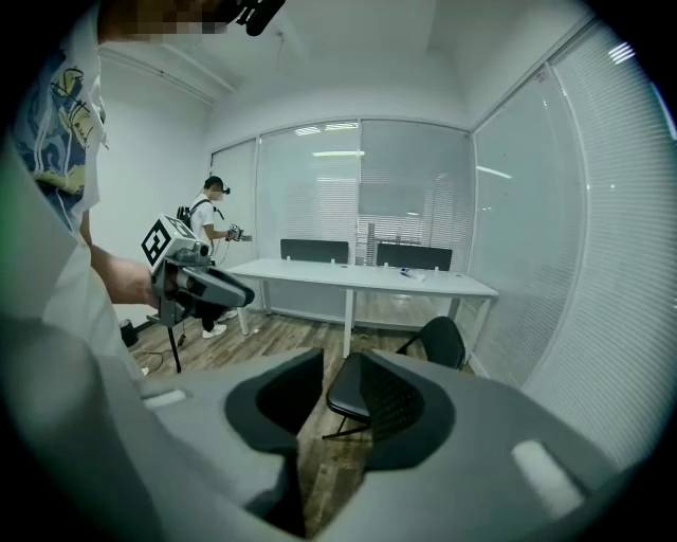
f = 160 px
Query: What's the distance from my viewpoint to the spot at pixel column 303, row 313?
Result: 6.6ft
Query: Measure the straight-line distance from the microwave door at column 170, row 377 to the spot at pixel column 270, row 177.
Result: No microwave door in this image
Query: Tell me the distance from the viewpoint to the chair at column 440, row 342.
Result: 1.8ft
